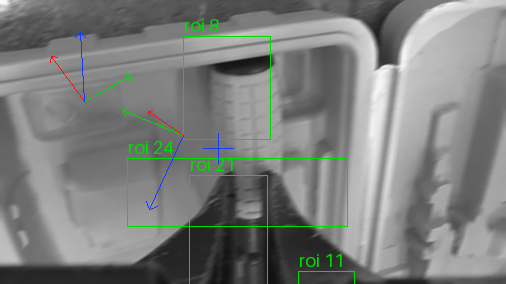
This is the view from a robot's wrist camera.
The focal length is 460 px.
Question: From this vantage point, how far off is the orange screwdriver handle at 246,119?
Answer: 0.137 m

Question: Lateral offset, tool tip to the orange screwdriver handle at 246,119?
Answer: left: 0.001 m

